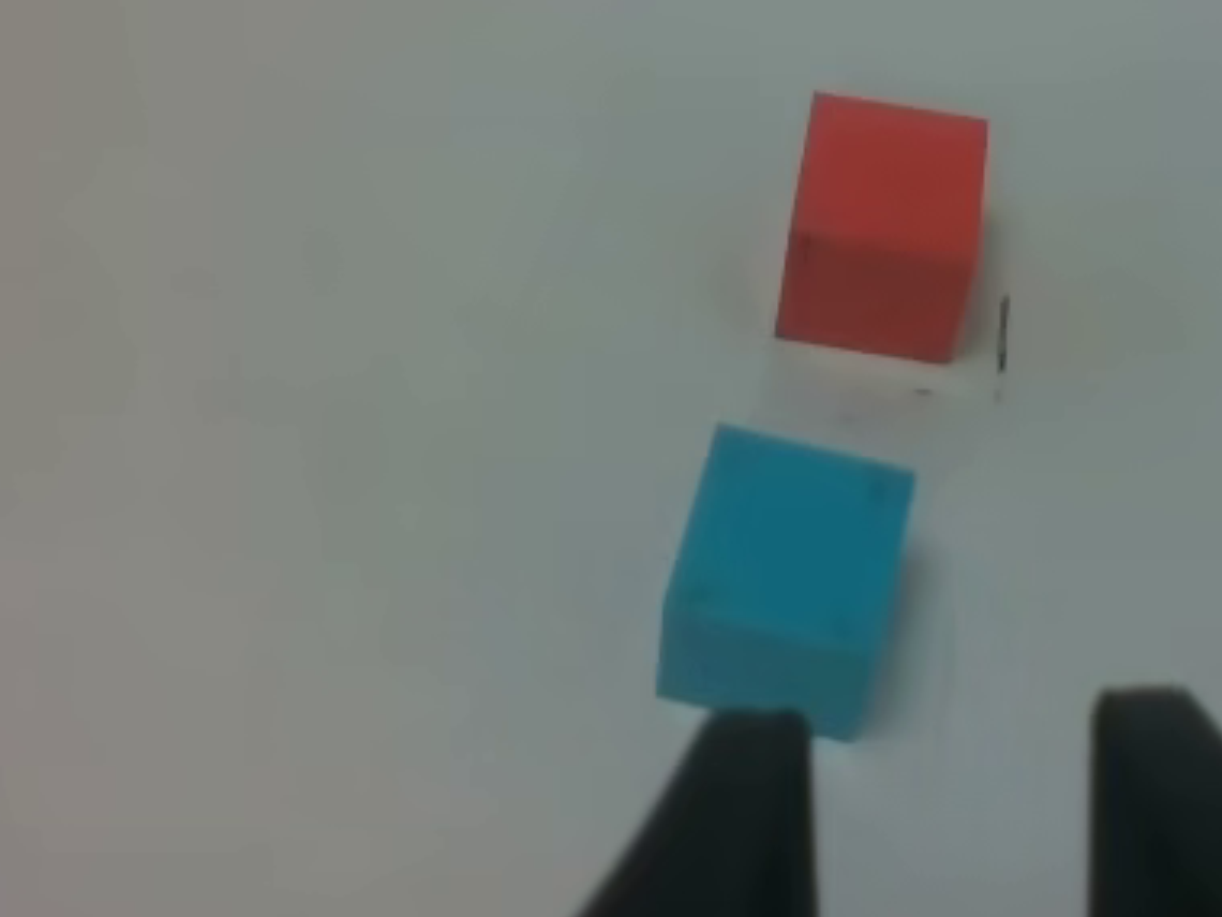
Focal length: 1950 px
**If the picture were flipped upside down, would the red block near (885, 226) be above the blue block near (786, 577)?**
No.

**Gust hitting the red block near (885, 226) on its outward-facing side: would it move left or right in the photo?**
Left.

